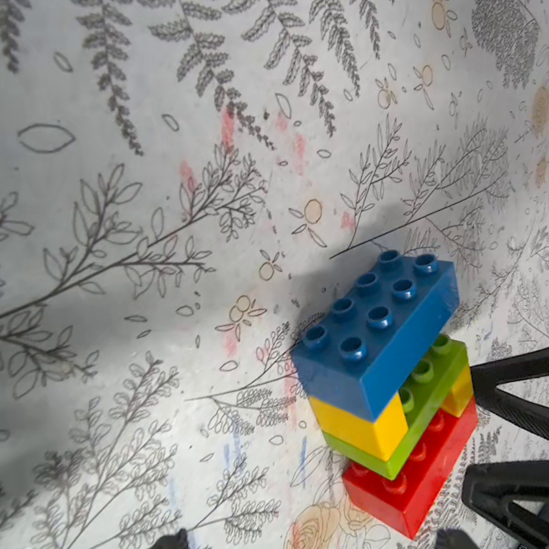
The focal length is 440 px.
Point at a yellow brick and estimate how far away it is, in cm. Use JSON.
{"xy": [373, 435], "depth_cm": 14.8}
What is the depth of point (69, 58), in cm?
9.4
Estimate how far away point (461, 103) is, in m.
0.216
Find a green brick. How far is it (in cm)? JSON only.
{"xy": [430, 381], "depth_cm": 17.3}
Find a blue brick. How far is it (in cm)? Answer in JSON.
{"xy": [356, 356], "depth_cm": 14.1}
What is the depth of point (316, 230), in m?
0.156
